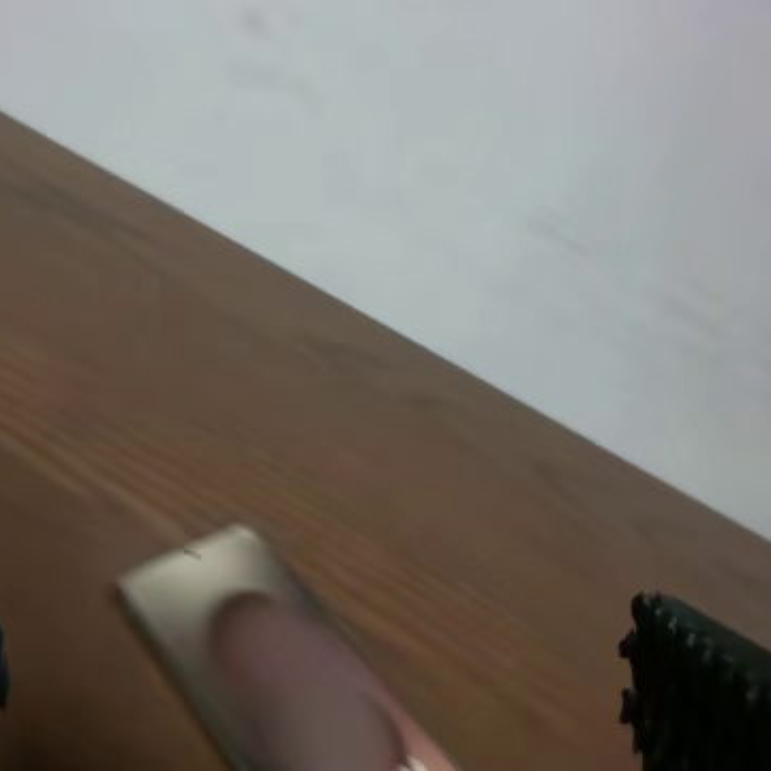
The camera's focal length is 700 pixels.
Forward distance along the gripper's axis, fingertips to the phone?
Ignoring sideways offset, the phone is ahead of the fingertips along the gripper's pointing direction by 116 mm.
What lateral correction lines the TCP up with the phone?
The side-to-side move that centers the gripper on the phone is 12 mm left.
Up-down offset from the TCP line to the phone, per the wrist camera?
The TCP, moving up or down in the tool frame to center on the phone, needs to go 156 mm down.
